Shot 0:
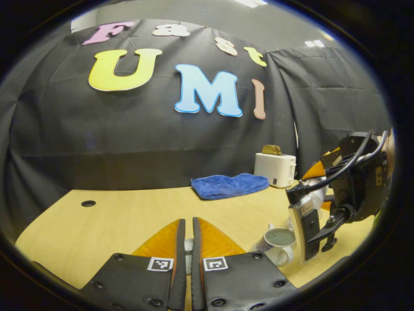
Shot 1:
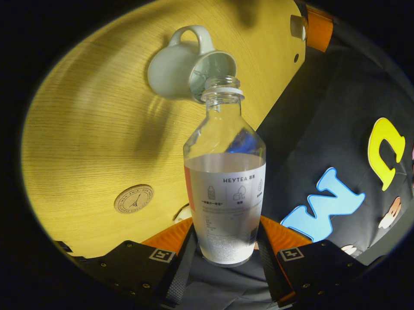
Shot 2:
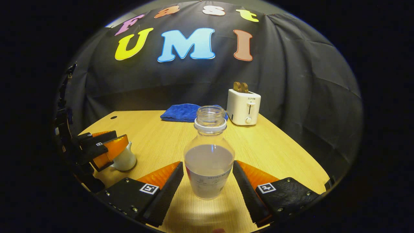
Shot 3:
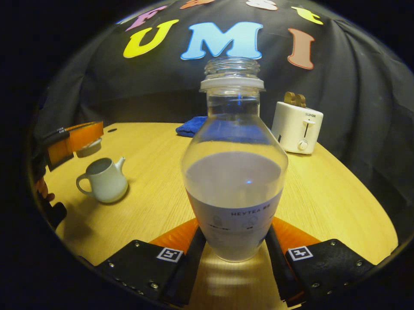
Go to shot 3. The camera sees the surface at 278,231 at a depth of 4 in.
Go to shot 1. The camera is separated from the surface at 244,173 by 3 in.
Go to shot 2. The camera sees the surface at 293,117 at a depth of 19 in.
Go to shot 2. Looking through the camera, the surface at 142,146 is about 11 in away.
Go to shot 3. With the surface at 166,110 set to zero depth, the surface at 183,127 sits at -5 in.
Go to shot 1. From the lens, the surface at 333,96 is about 13 in away.
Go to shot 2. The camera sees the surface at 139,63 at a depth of 18 in.
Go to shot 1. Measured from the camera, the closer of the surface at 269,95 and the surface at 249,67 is the surface at 249,67.
